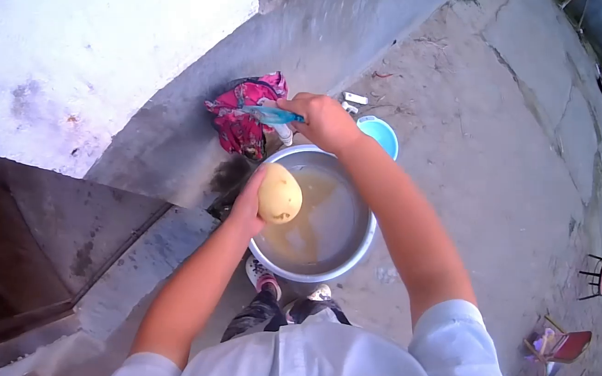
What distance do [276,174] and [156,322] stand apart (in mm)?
310

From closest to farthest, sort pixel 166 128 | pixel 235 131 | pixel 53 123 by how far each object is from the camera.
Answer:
pixel 53 123, pixel 166 128, pixel 235 131

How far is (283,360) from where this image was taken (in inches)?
9.50

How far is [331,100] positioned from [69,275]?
1.613 m

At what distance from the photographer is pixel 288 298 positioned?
129.7 cm

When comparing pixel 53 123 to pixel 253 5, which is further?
pixel 253 5

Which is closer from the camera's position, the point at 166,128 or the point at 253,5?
the point at 253,5

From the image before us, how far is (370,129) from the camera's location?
52.07 inches

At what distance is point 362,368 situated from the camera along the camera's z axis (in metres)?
0.222

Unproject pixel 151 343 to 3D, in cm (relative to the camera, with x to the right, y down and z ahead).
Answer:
(-18.2, 19.8, 27.9)

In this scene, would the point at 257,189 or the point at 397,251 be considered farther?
the point at 257,189

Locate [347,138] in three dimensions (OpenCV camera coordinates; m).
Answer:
(0.062, -0.066, 0.368)

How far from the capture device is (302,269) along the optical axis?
869 mm

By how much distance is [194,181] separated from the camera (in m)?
0.812

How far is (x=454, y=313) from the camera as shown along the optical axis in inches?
9.10

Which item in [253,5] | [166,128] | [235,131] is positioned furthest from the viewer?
[235,131]

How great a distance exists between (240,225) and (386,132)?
1.085 meters

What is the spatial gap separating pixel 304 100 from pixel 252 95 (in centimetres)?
10.1

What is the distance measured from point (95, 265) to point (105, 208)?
318 mm

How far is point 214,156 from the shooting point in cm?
77.6

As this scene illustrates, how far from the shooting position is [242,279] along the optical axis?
1266mm

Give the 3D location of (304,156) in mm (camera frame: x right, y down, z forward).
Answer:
(11, -96, 875)

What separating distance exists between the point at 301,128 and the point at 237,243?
0.662 feet
